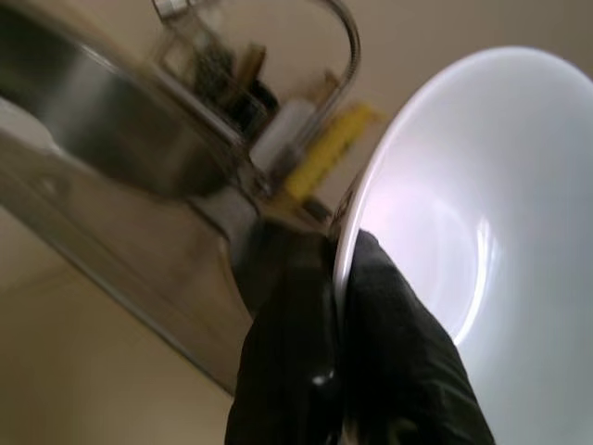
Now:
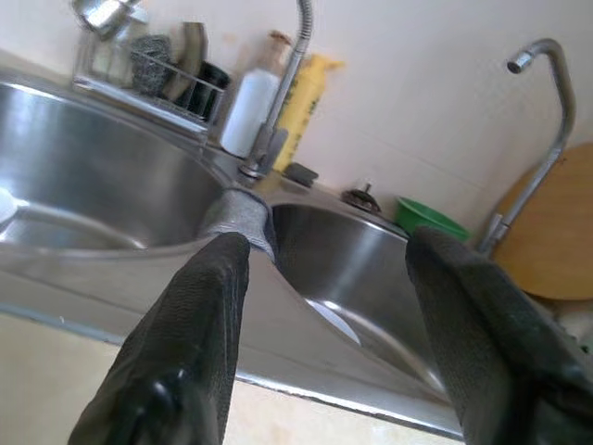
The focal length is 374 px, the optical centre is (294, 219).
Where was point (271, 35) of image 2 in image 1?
[325, 74]
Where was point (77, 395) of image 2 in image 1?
out of view
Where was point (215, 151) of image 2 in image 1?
[241, 160]
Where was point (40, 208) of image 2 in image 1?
[73, 157]
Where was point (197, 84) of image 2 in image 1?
[244, 96]
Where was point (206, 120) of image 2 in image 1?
[243, 129]
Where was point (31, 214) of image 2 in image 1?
[64, 159]
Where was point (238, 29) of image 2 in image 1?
[299, 63]
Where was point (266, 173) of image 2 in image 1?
[277, 190]
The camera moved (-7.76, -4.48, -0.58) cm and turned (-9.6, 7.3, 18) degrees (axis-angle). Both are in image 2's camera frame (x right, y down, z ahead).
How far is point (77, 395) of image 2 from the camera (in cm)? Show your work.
Same point in image 1: out of view, so can't triangulate
Estimated depth ≈ 13.3 cm
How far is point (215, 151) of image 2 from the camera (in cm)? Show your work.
Same point in image 1: (241, 160)
Lens distortion: small
With the camera's turn undone = (241, 160) rotated by (9.6, -7.3, -18) degrees = (162, 120)
Shift in x = 162 − 215 = -53 px
Pixels from centre = 162 − 294 = -132 px
Depth = (focal length × move right − pixels from centre × move ahead) ÷ shift = (374 × (-7.76) − (-132) × (-0.58)) ÷ (-53) = (-2902.24 − 76.56) ÷ (-53) = -2978.8 ÷ (-53) = 56.2 cm
